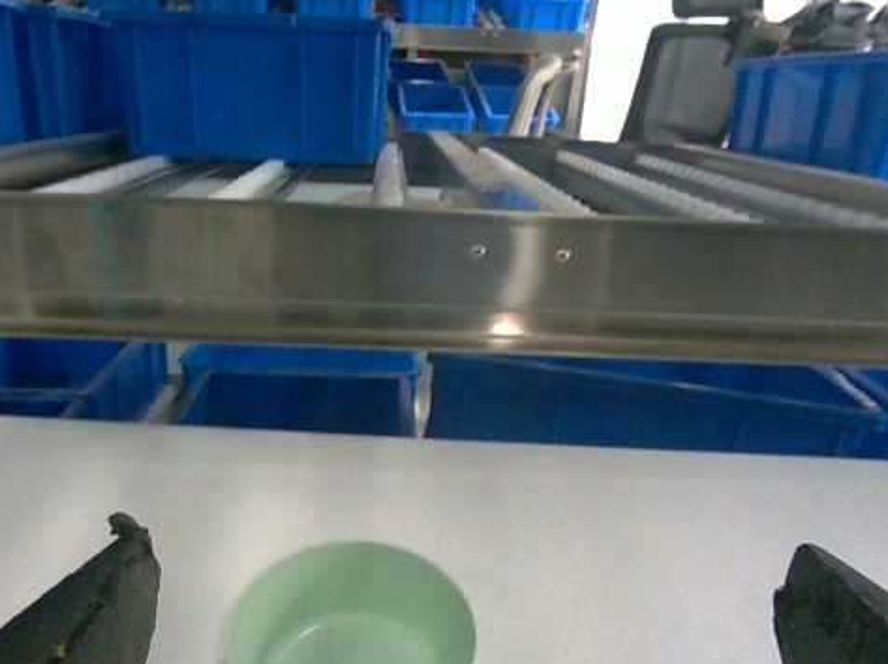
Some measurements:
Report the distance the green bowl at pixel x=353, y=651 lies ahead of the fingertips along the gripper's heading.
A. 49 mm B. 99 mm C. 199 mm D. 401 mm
C. 199 mm
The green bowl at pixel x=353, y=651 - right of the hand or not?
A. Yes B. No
B. No
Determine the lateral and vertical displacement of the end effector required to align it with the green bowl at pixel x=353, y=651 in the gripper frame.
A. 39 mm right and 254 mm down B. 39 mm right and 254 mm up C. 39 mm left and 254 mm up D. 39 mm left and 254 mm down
D. 39 mm left and 254 mm down
